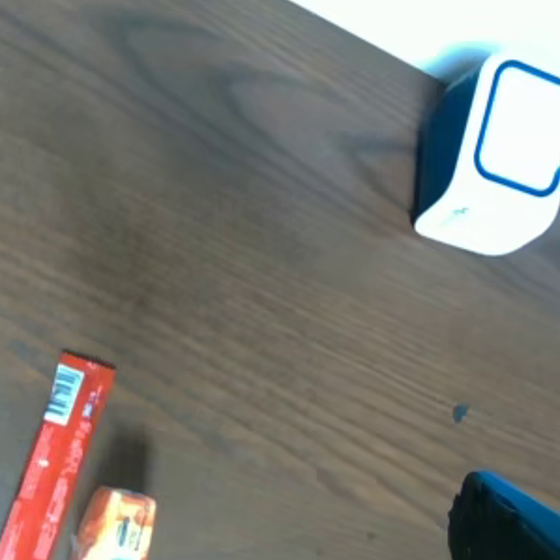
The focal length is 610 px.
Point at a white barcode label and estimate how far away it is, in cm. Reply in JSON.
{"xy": [66, 390], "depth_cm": 35.0}
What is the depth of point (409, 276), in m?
0.452
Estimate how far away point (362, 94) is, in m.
0.483
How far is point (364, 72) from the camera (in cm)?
48.9
